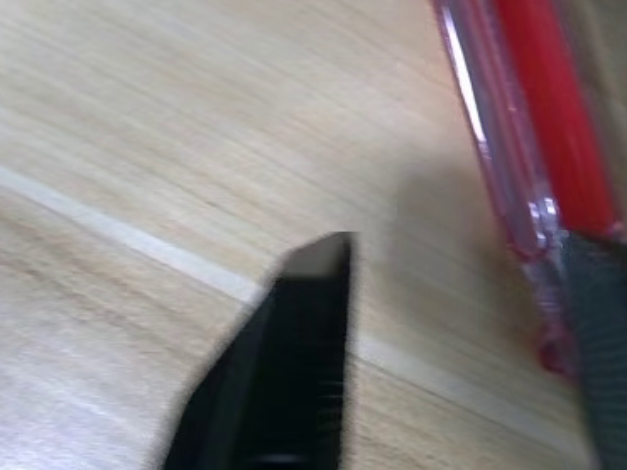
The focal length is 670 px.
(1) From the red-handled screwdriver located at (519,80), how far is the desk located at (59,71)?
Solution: 3.5 inches
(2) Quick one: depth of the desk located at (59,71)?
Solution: 5.1 inches
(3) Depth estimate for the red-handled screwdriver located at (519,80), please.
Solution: 5.0 inches
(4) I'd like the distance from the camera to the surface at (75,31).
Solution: 5.2 inches
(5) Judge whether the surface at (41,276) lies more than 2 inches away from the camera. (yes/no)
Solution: Yes
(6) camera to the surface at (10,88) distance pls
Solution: 5.1 inches
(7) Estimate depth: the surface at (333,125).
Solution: 5.2 inches
